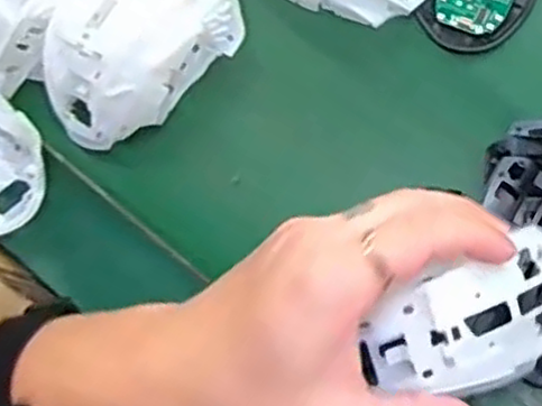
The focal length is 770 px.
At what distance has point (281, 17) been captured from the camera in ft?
1.608

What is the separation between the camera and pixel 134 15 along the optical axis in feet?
1.459

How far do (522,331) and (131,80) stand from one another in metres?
0.254

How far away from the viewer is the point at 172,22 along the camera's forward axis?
0.445m

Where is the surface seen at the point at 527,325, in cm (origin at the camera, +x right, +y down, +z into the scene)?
(10.8, 5.3, 31.1)

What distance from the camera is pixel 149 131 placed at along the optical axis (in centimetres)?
49.0

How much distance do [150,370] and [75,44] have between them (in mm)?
217

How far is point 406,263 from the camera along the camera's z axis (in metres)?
0.286

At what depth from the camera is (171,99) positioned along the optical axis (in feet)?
1.583

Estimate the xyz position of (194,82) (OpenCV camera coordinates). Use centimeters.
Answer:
(-4.1, -7.3, 49.1)

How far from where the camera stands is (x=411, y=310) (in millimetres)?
309

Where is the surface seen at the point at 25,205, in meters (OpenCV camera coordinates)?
(-0.125, 0.001, 0.469)

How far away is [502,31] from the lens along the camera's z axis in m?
0.449

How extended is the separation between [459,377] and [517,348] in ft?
0.092

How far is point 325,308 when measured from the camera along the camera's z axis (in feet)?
0.936

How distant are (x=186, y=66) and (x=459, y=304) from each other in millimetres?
249
